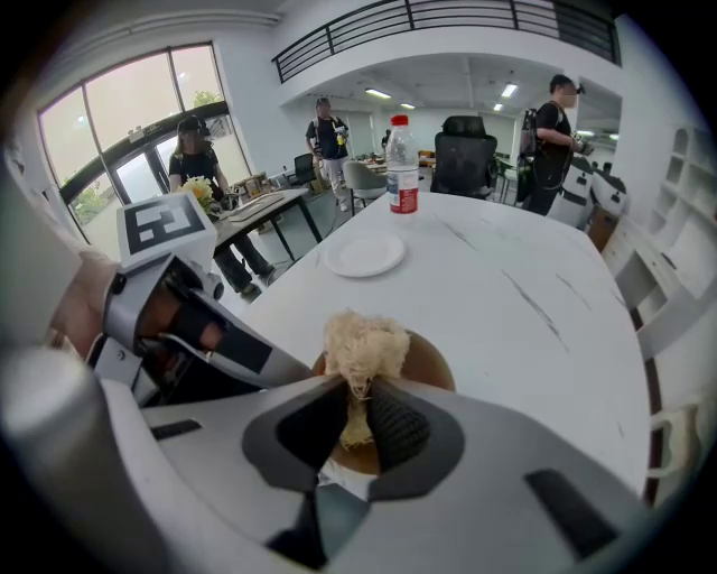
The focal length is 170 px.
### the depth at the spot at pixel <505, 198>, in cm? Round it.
~211 cm

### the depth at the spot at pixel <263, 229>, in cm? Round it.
~263 cm

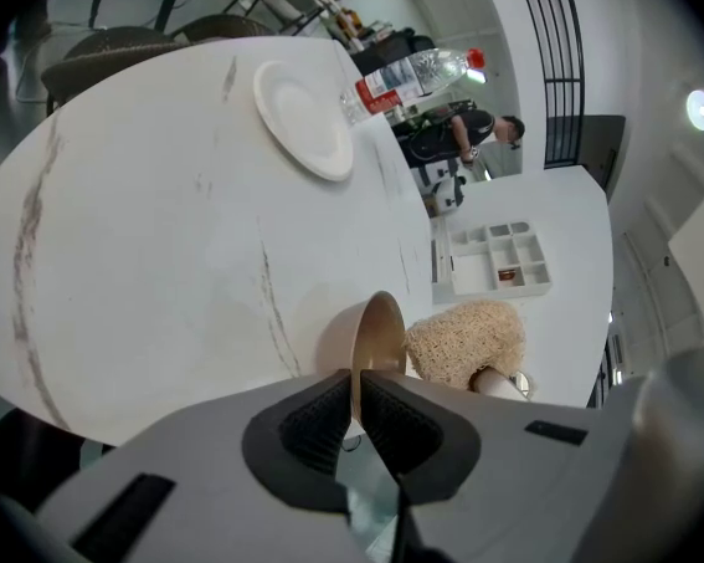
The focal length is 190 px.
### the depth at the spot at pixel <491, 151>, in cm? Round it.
~342 cm

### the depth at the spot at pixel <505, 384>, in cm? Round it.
~10 cm

